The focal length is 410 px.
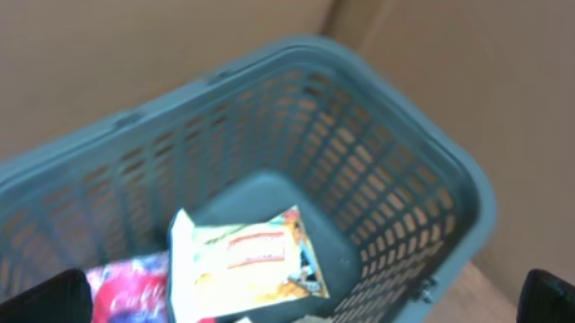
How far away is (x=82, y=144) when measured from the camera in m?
0.347

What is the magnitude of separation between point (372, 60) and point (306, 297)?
0.403 metres

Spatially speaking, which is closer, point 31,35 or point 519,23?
point 31,35

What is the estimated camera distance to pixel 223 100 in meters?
0.447

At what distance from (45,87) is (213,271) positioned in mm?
280

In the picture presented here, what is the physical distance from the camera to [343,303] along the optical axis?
550 mm

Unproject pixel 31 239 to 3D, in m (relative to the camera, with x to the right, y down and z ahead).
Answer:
(-0.231, 0.071, 0.373)

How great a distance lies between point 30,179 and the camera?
1.075 ft

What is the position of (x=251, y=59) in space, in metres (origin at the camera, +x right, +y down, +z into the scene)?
(-0.041, -0.116, 0.461)

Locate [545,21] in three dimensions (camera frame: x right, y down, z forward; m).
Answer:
(0.311, -0.168, 0.474)

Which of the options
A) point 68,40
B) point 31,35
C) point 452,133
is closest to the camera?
point 31,35

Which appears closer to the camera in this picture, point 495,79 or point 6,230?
point 6,230

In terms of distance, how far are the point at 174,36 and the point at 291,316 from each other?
39.9 cm

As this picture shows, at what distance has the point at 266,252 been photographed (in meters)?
0.528

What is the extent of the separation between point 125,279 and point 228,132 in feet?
0.680

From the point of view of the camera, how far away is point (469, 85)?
58.2 cm

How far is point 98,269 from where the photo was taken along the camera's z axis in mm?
466

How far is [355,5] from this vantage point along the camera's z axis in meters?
0.672

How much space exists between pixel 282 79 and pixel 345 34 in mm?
257

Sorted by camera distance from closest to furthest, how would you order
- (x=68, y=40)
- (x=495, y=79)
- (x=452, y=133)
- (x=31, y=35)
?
1. (x=31, y=35)
2. (x=68, y=40)
3. (x=495, y=79)
4. (x=452, y=133)

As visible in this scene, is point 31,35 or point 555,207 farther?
point 555,207

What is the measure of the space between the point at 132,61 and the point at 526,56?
50.0 cm

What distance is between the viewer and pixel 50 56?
0.425 m
